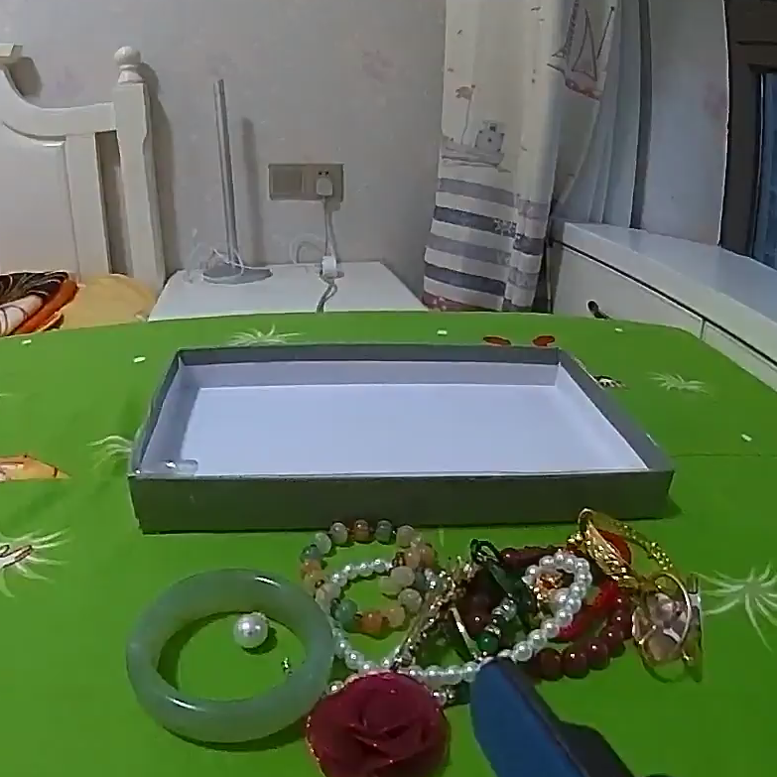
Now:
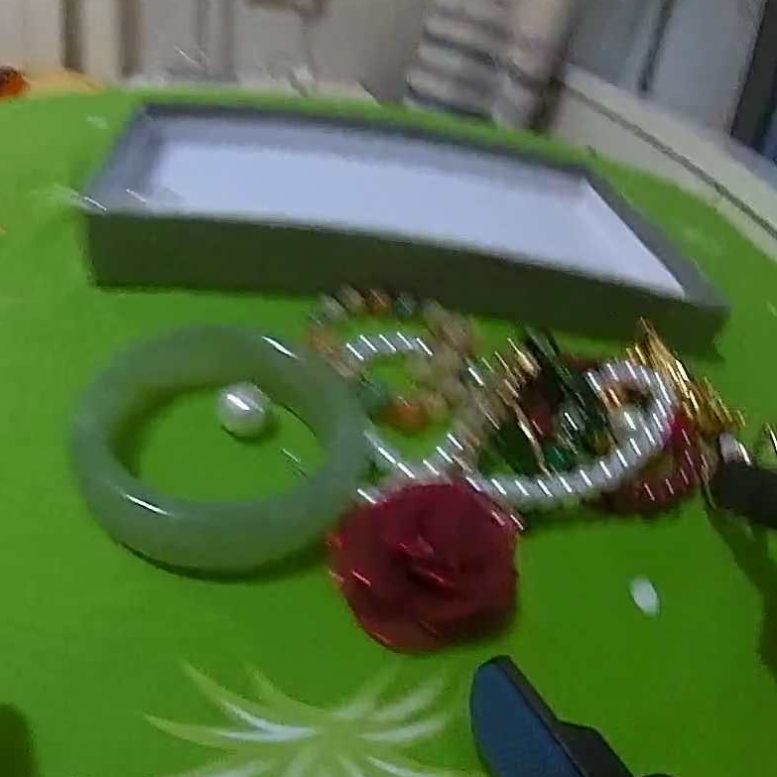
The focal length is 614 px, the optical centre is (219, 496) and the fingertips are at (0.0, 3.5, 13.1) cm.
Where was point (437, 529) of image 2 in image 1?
[372, 711]
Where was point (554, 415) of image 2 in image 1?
[495, 607]
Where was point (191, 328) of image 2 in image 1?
[213, 572]
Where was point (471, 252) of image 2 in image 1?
[441, 476]
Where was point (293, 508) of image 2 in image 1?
[283, 698]
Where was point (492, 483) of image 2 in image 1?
[428, 671]
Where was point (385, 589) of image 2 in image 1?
[338, 752]
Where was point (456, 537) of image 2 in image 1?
[384, 714]
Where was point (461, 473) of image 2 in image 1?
[401, 668]
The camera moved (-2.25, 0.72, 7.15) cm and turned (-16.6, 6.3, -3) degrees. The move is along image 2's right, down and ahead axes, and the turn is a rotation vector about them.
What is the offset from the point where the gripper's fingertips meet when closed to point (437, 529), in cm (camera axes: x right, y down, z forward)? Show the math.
Same point in image 1: (372, 711)
Lens distortion: significant, but it mostly cancels in the depth
Corrected for the turn = (372, 711) rotated by (16.6, -6.3, 3) degrees = (289, 528)
Shift in x = 289 - 437 = -148 px
Pixels from centre = 289 - 219 = 70 px
Depth = (focal length * move right - pixels from centre * move ahead) / shift = (614 * (-2.25) - 70 * 7.15) / (-148) = (-1381.5 - 500.5) / (-148) = -1882 / (-148) = 12.7 cm
Right of the camera: about 4.7 cm
Down from the camera: about 0.7 cm
Offset = (right, down, depth) - fingertips = (4.7, 0.7, 12.7) - (0.0, 3.5, 13.1) = (4.7, -2.8, -0.4) cm
Is that point where the fingertips would close? no
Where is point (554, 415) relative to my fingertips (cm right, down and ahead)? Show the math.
Same point in image 1: (495, 607)
Lens distortion: too large to triangulate
Estimated depth: about 16.8 cm
Right of the camera: about 10.3 cm
Down from the camera: about -2.5 cm
Offset = (right, down, depth) - fingertips = (10.3, -2.5, 16.8) - (0.0, 3.5, 13.1) = (10.3, -6.0, 3.7) cm
Is that point where the fingertips would close? no
